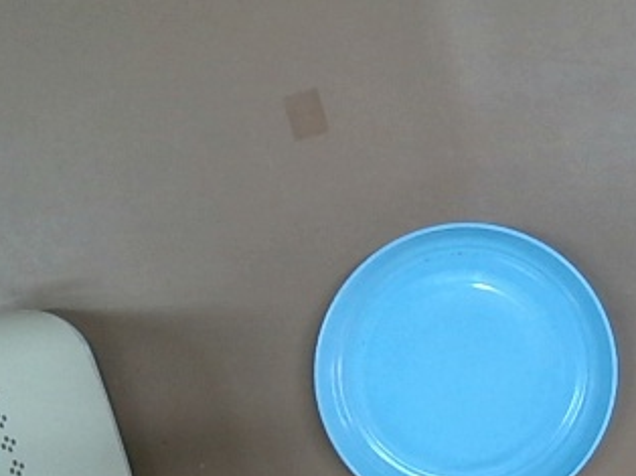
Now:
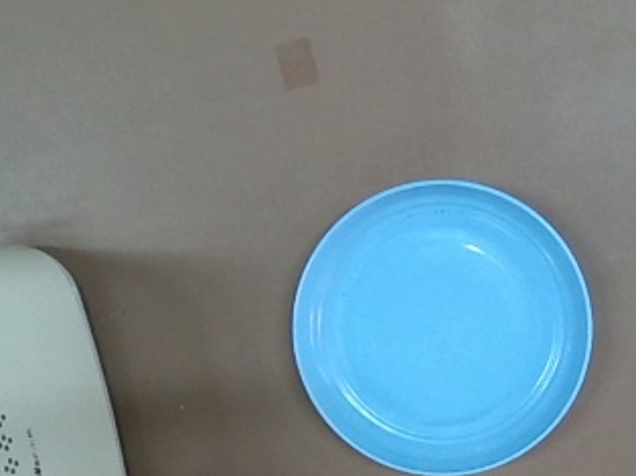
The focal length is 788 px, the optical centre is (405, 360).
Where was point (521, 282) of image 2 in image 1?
[542, 321]
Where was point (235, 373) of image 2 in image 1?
[256, 428]
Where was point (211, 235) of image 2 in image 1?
[226, 290]
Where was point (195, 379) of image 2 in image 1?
[214, 437]
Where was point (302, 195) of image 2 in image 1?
[317, 245]
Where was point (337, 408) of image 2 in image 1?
[362, 458]
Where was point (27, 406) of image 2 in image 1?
out of view
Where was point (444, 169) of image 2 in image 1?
[458, 212]
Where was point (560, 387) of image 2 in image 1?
[587, 424]
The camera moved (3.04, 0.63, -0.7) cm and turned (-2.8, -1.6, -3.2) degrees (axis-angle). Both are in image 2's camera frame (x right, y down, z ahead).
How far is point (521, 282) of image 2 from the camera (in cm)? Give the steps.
In image 1: (542, 321)
Lens distortion: small
With the camera's turn undone = (542, 321) rotated by (2.8, 1.6, 3.2) degrees = (568, 290)
Parallax in x = 568 - 521 = 47 px
Pixels from centre = 568 - 405 = 163 px
Depth = (focal length · move right - pixels from centre · move ahead) / parallax = (788 · 3.04 - 163 · (-0.7)) / 47 = (2395.52 - (-114.1)) / 47 = 2509.62 / 47 = 53.4 cm
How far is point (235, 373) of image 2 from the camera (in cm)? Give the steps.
In image 1: (256, 428)
Lens distortion: small
With the camera's turn undone = (256, 428) rotated by (2.8, 1.6, 3.2) degrees = (277, 381)
Parallax in x = 277 - 235 = 42 px
Pixels from centre = 277 - 405 = -128 px
Depth = (focal length · move right - pixels from centre · move ahead) / parallax = (788 · 3.04 - (-128) · (-0.7)) / 42 = (2395.52 - 89.6) / 42 = 2305.92 / 42 = 54.9 cm
